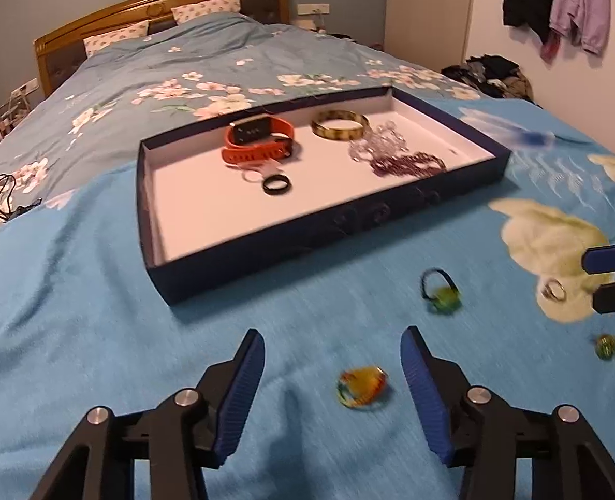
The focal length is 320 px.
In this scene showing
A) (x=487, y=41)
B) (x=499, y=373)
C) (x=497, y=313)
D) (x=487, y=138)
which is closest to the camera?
(x=499, y=373)

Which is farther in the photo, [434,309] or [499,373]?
[434,309]

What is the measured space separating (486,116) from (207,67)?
88.5 centimetres

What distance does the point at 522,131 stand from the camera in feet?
1.116

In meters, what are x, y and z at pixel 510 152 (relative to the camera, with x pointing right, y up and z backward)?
(0.178, 0.088, -0.231)

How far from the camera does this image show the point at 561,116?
1.139m

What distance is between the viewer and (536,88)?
48.08 inches

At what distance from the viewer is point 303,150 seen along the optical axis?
289 millimetres

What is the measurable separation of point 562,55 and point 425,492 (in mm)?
1836

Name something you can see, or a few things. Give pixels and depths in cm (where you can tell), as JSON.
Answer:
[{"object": "blue bedspread", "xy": [70, 334], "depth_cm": 15.2}, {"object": "blurred orange-and-yellow ring", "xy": [362, 387]}, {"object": "black ring", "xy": [277, 184]}, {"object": "tray", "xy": [328, 223], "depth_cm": 18.6}, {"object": "green-stoned ring", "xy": [440, 290]}, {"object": "orange watch", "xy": [257, 140]}]

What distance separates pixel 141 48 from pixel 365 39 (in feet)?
5.781

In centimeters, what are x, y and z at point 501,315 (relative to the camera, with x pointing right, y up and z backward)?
(11.1, -3.8, -15.6)

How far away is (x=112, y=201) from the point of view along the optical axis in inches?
9.73

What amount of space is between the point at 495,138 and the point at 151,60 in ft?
4.347

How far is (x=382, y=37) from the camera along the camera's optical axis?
2219 mm

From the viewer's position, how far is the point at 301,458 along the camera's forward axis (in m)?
0.112

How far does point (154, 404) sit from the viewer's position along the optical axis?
0.128 meters
